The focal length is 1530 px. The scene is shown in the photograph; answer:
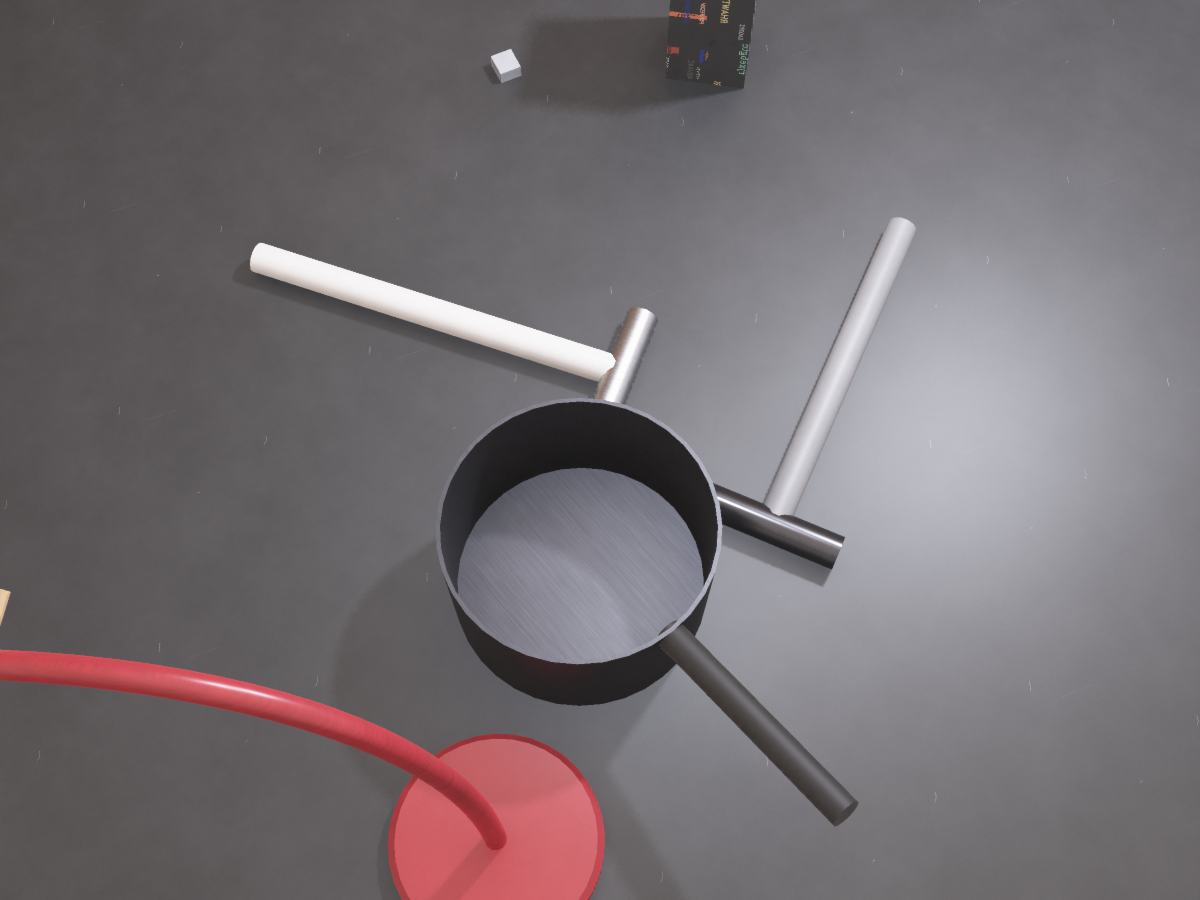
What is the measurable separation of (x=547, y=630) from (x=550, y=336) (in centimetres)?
24.2

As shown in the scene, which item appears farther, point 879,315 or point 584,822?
point 879,315

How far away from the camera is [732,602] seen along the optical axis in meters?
1.168

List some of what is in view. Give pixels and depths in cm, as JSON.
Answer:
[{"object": "hammer", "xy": [821, 418], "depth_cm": 120.5}, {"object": "block", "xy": [506, 66], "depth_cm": 136.4}]

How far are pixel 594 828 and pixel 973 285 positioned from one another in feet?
1.816

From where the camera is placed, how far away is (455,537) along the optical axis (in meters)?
1.143

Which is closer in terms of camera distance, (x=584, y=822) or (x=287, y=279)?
(x=584, y=822)

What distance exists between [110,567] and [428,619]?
0.820 ft

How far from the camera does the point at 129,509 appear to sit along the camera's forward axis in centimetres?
119.9

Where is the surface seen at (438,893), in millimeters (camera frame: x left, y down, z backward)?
(112, 306, -1060)

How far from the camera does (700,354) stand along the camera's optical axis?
1.258 metres

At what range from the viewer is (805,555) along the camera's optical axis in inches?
45.95

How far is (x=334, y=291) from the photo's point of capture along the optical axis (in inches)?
49.63

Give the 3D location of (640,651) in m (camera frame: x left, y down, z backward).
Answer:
(-0.027, 0.136, -1.035)

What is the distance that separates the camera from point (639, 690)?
1135 millimetres

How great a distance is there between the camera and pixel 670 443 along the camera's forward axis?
1.113 m

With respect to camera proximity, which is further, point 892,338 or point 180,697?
point 892,338

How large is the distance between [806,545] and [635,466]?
5.66 inches
